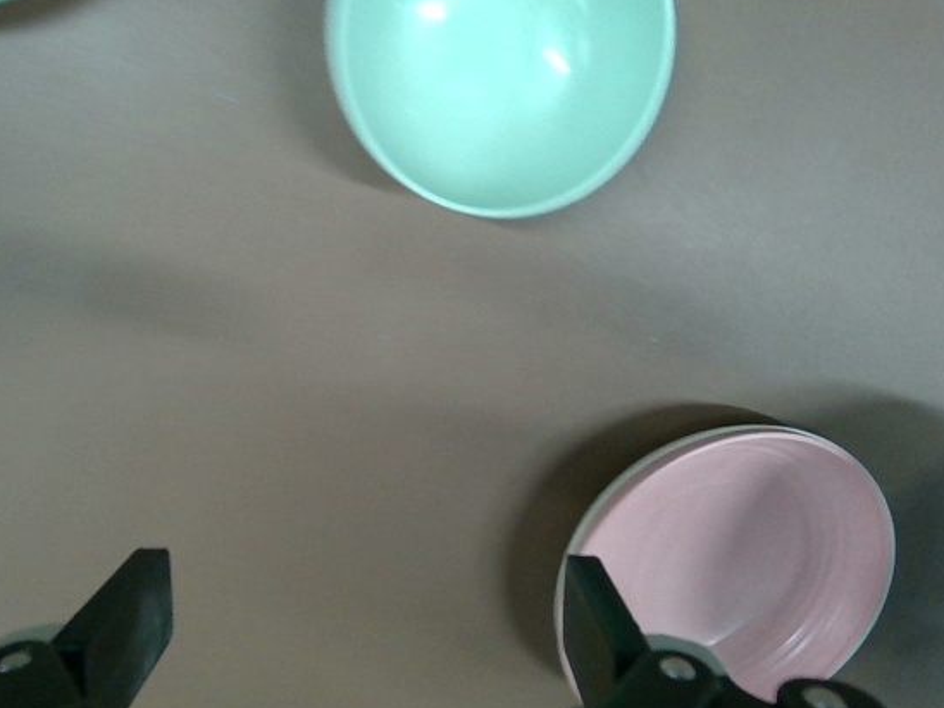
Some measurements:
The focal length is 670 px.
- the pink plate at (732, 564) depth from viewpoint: 38.2 cm.
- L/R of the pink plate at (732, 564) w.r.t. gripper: Right.
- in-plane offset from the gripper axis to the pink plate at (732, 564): 19.6 cm to the right, 8.7 cm down.
